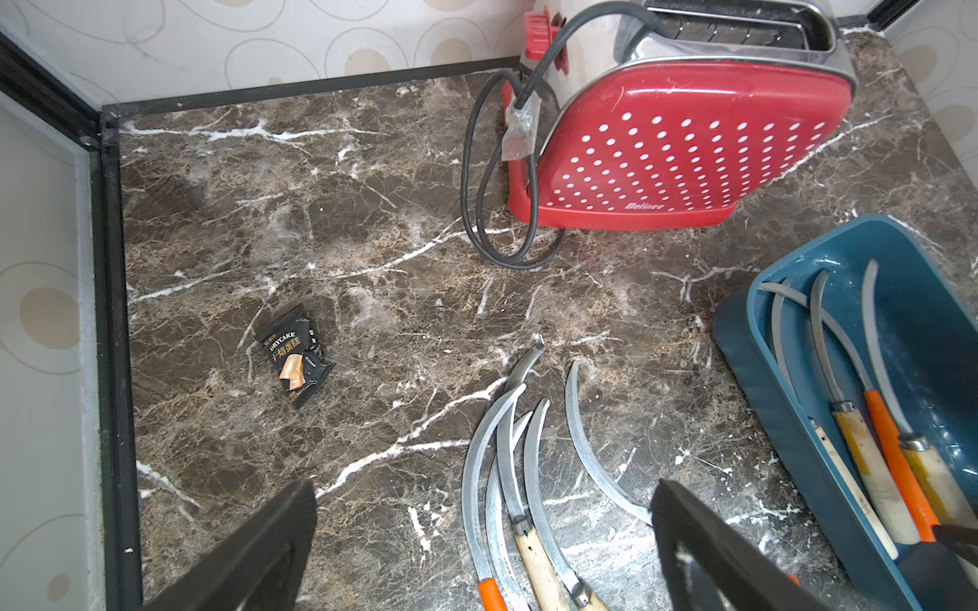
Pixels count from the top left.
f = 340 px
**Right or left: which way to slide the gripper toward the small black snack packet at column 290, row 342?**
Should be left.

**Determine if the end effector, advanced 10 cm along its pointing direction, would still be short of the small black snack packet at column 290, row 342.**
Yep.

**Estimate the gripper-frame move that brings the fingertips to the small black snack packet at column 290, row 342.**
Move the gripper 18.3 cm to the left, 8.7 cm down and 21.1 cm forward.

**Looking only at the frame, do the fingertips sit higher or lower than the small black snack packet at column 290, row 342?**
The fingertips are lower in the frame.

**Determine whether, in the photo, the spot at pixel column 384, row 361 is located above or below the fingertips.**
In the photo, the spot at pixel column 384, row 361 is above the fingertips.

